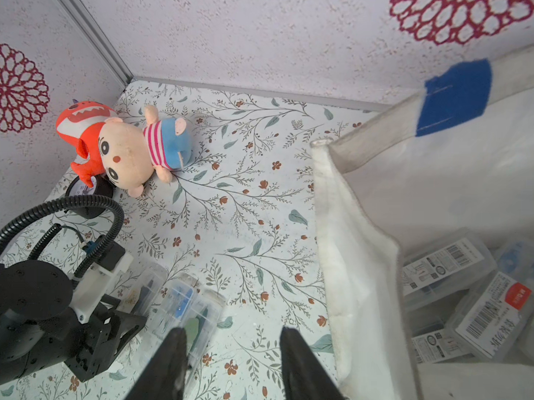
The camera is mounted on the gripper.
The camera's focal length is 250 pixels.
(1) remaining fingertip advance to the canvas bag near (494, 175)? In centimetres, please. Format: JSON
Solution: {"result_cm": 14.7}
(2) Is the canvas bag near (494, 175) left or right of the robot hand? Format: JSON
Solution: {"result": "right"}
